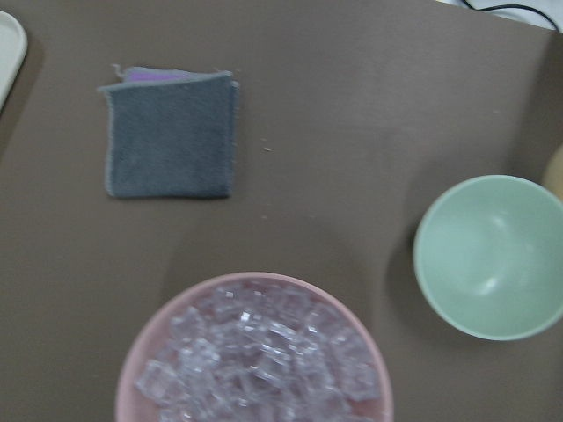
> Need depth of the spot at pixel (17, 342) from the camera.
The camera is 411 mm from the spot at pixel (17, 342).
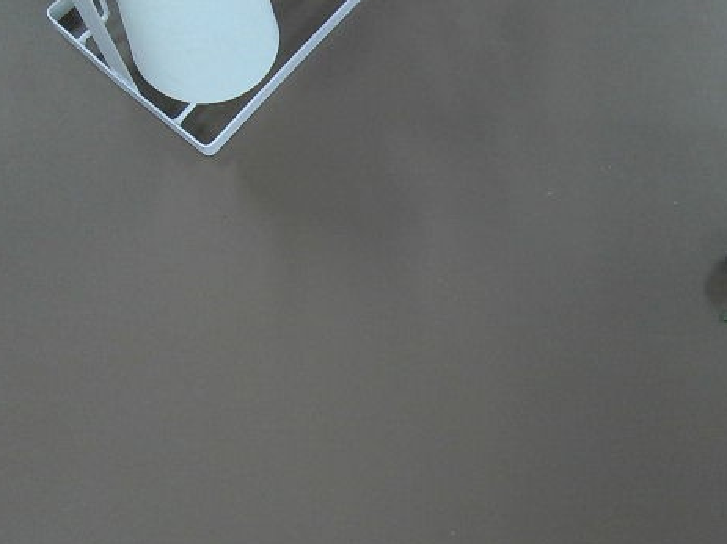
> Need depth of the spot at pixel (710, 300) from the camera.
The camera is 456 mm from the spot at pixel (710, 300).
